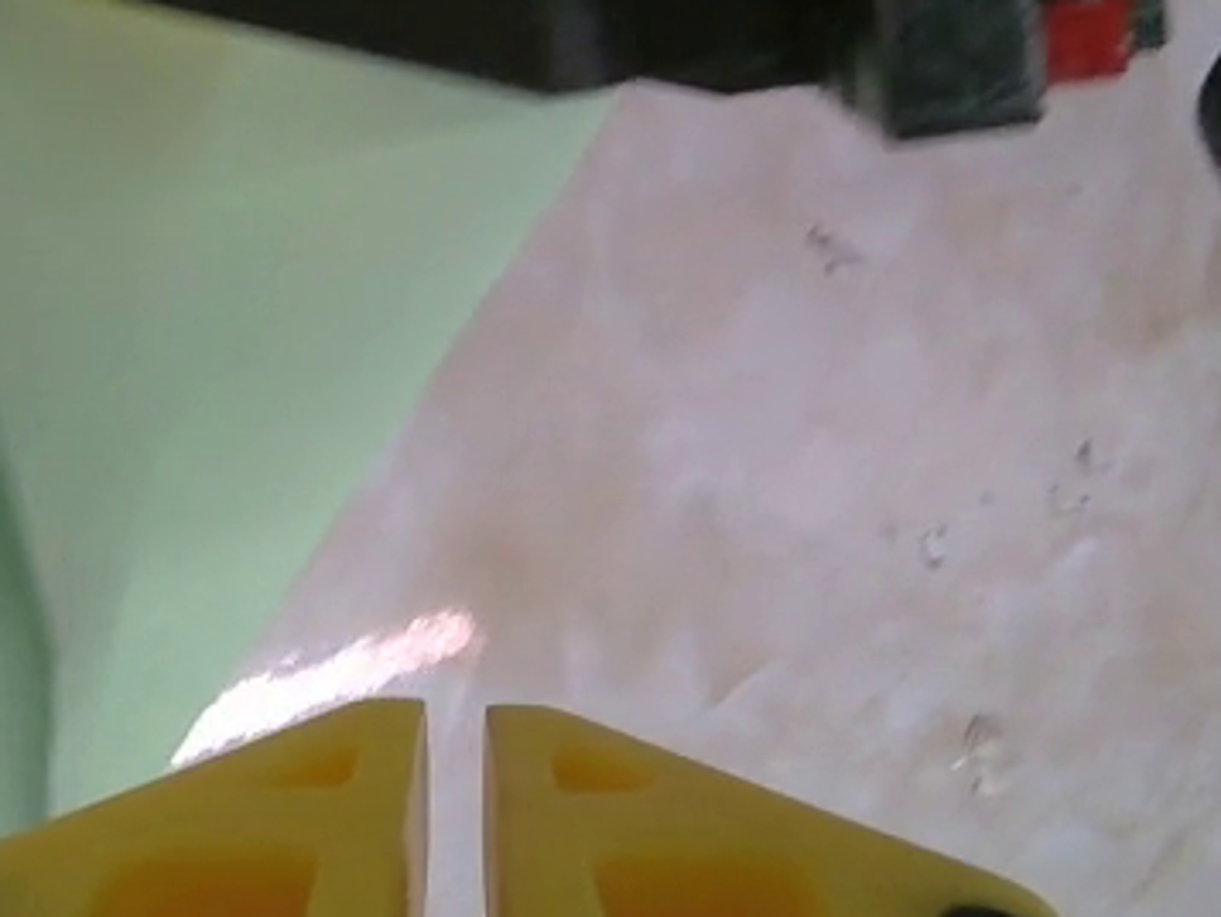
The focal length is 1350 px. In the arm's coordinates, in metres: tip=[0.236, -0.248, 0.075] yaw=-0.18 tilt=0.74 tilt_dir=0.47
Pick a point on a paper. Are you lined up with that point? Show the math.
Paper: pixel (131, 333)
Spot straight below the gripper: (113, 574)
Gap right in the picture ≈ 0.002 m
Gap up in the picture ≈ 0.026 m
Picture right, in the arm's axes = (cos(yaw), sin(yaw)) = (cos(-0.18), sin(-0.18)) = (0.984, -0.179)
Picture up, in the arm's axes = (-sin(yaw), cos(yaw)) = (0.179, 0.984)
Move = gap right * picture right + gap up * picture up = 0.002 * (0.984, -0.179) + 0.026 * (0.179, 0.984) = (0.007, 0.025) m
Target = tip + move = (0.236, -0.248) + (0.007, 0.025) = (0.243, -0.223) m
Distance to move = sqrt(0.007^2 + 0.025^2) = 0.026 m
Lined up (within 0.02 m)? 0.026 >= 0.02, so no
